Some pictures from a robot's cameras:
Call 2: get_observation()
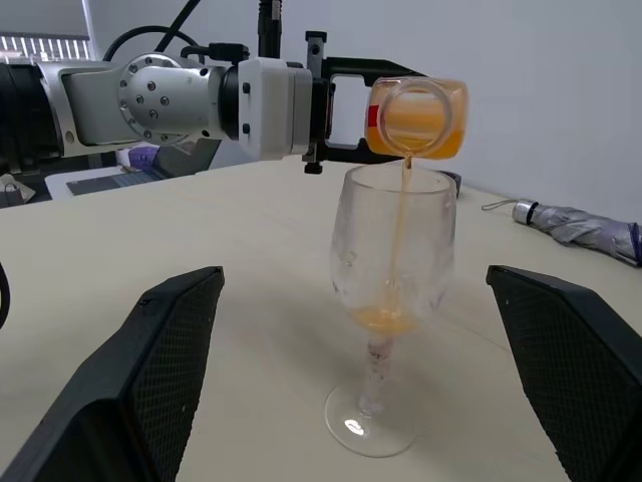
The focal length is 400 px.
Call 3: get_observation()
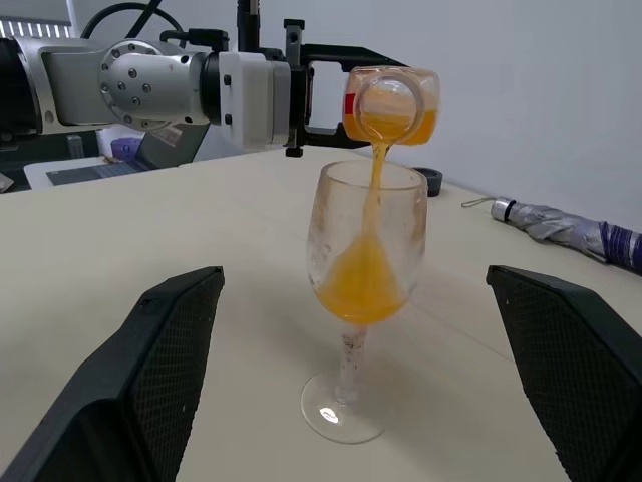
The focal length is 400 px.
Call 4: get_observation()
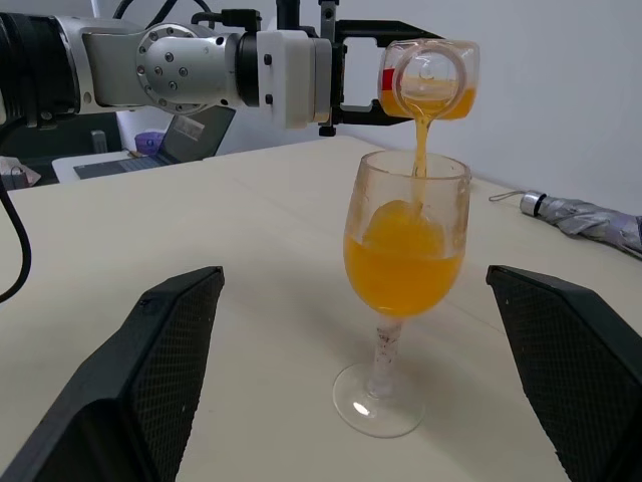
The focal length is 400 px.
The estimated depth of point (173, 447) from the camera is seven centimetres.
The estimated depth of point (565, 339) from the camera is seven centimetres.
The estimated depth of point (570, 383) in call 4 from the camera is seven centimetres.
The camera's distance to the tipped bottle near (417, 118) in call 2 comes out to twenty centimetres.
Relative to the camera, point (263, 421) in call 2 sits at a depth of twenty-eight centimetres.
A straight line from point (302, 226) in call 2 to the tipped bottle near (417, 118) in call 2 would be thirty-eight centimetres long.
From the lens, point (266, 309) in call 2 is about thirty-nine centimetres away.
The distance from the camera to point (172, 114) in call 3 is twenty-six centimetres.
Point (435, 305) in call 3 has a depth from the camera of forty-one centimetres.
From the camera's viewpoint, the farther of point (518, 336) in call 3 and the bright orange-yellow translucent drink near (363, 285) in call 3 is the bright orange-yellow translucent drink near (363, 285) in call 3.
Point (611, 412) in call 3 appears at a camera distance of six centimetres.
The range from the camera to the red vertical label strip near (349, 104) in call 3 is twenty-two centimetres.
